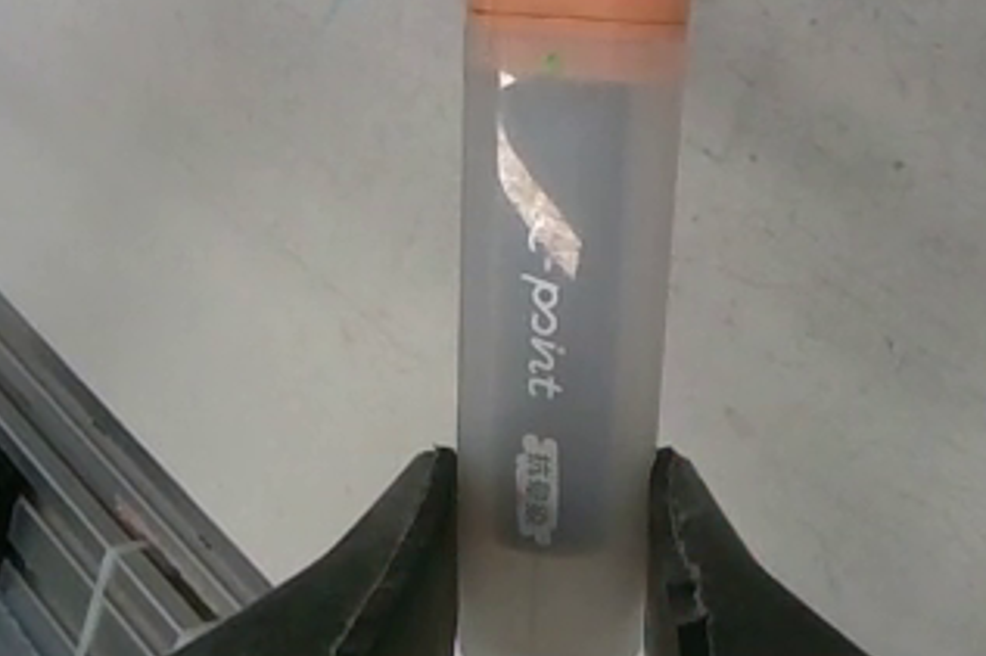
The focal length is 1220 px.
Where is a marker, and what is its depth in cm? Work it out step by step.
Position in the image: (558, 424)
Edges: (461, 289), (662, 302)
Size in pixels = √((662 − 461)² + (302 − 289)²) = 201 px
Real size ≈ 2.2 cm
Depth = focal length × real size ÷ size in pixels = 1220 × 2.2 ÷ 201 = 13.4 cm
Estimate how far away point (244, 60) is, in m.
0.36
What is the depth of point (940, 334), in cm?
23.7
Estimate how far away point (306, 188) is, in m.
0.35
